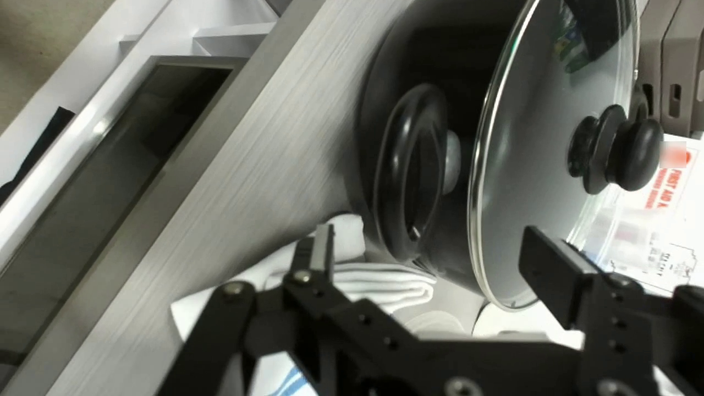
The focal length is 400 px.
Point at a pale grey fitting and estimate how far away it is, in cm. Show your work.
Position in the image: (451, 163)
Edges: (450, 191), (455, 133)
Size in the image = √((455 − 450)² + (191 − 133)²) = 58 px
True size ≈ 3.3 cm
Distance = focal length × true size / size in the image = 400 × 3.3 / 58 = 22.8 cm
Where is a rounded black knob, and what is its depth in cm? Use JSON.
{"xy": [618, 149], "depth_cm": 24.9}
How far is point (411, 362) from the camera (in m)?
0.08
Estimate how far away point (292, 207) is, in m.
0.27
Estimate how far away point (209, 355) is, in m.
0.09
